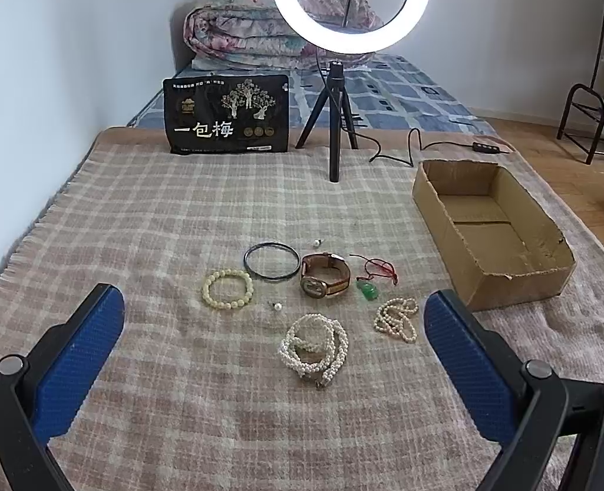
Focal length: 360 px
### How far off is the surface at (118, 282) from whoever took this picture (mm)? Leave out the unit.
395

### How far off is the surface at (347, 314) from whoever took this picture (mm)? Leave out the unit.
395

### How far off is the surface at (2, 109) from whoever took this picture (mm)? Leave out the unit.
350

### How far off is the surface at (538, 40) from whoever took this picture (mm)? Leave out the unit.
1540

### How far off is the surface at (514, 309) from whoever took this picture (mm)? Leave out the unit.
402

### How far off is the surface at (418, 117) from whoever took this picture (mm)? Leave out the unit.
913

